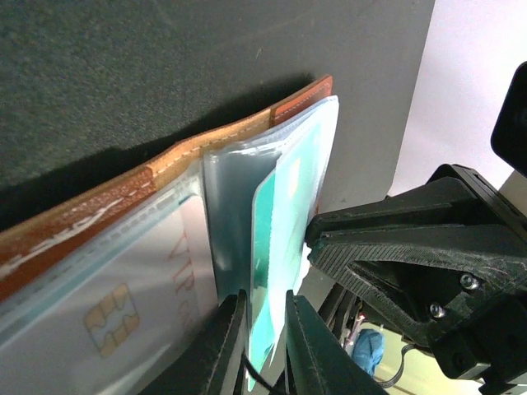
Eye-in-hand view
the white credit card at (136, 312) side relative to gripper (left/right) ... left
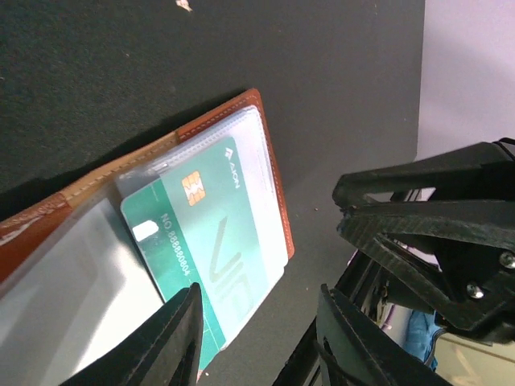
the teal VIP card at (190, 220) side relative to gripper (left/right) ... left
